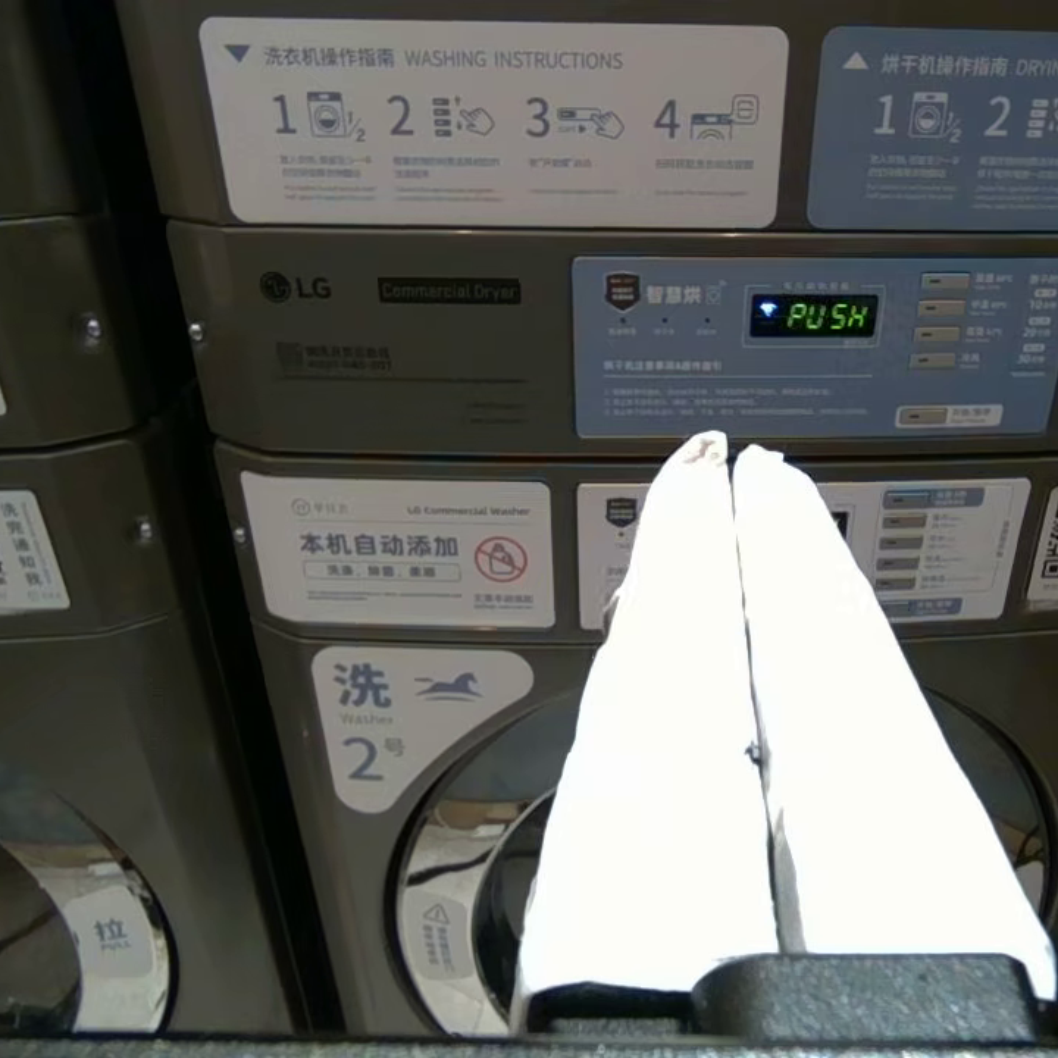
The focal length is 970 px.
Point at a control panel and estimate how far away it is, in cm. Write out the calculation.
Position in the image: (826, 346)
Edges: (827, 257), (827, 438)
Span in the image = 438 - 257 = 181 px
Actual span ≈ 10.2 cm
Depth = focal length × actual span / span in the image = 970 × 10.2 / 181 = 54.7 cm
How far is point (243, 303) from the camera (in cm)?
51.7
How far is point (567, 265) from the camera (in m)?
0.51
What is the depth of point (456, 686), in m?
0.64
